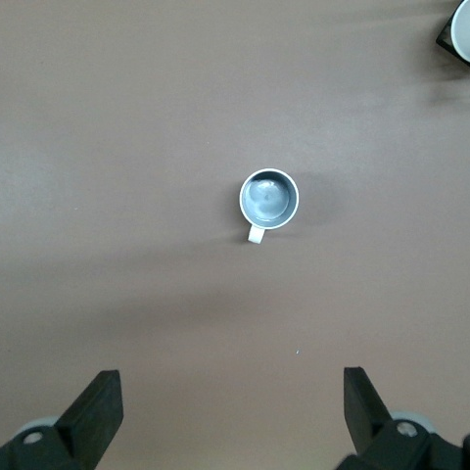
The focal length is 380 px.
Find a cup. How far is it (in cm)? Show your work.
Pixel: (268, 195)
Edges: (262, 169), (276, 227)
Apparent size = √((276 - 262)² + (227 - 169)²) = 60 px
Real size ≈ 9.2 cm
Depth = focal length · real size / apparent size = 380 · 9.2 / 60 = 58.3 cm
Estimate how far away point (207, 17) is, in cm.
57.1
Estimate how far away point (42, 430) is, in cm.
10.8
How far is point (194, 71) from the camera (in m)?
0.583
